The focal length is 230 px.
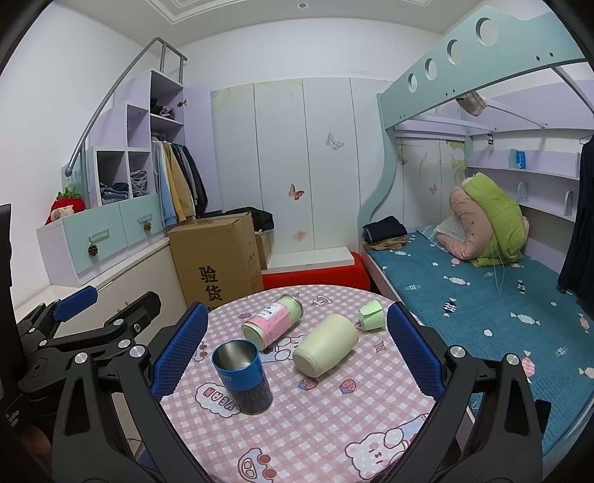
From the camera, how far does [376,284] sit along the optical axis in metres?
1.474

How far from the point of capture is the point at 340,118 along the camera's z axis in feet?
5.351

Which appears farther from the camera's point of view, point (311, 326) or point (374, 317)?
point (311, 326)

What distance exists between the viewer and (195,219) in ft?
4.982

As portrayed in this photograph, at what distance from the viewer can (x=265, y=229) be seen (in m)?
1.714

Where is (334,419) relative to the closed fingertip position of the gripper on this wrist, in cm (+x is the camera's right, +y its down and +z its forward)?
(5.3, 22.4, 12.3)

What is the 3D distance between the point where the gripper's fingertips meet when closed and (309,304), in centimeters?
46.8

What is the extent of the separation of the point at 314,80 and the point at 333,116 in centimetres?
35.9

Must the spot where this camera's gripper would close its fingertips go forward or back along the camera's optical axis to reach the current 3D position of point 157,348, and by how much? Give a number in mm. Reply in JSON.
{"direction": "back", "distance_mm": 58}

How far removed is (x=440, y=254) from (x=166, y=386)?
1.707 metres

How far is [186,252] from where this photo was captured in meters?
1.179

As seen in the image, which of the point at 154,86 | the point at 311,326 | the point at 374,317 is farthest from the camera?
the point at 154,86

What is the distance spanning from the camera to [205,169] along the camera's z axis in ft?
5.505

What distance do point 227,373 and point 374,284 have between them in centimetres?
152.3

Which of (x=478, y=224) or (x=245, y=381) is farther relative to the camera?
(x=478, y=224)

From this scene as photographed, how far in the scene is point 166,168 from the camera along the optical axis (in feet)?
4.036

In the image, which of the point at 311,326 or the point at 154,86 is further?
the point at 154,86

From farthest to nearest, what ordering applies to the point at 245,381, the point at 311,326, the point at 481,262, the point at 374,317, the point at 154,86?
the point at 154,86 > the point at 481,262 > the point at 311,326 > the point at 374,317 > the point at 245,381

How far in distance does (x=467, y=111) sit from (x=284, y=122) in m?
1.335

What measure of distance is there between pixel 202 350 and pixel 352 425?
13.40 inches

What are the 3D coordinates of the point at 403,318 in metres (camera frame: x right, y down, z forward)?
(0.050, 0.037, 0.095)

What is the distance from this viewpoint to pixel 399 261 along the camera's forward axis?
54.91 inches

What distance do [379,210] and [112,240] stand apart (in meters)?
1.881

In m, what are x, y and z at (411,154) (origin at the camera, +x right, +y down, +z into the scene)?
(0.976, -0.721, 1.681)

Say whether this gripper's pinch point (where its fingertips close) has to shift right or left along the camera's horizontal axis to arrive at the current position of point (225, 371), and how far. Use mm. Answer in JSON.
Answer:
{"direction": "left", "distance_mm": 91}

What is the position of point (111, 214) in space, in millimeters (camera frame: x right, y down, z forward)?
(-893, -120, 820)

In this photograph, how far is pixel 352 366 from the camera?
35.4cm
